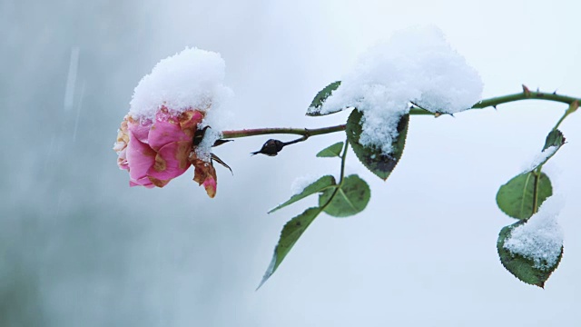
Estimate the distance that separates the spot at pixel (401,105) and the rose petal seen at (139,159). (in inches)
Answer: 6
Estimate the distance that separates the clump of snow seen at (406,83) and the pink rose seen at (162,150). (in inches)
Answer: 6
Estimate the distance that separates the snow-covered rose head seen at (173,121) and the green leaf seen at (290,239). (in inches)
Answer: 4
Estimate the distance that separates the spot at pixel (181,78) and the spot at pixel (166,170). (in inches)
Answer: 2
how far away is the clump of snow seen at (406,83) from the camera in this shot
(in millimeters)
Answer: 394
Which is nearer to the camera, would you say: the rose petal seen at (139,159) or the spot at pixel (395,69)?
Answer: spot at pixel (395,69)
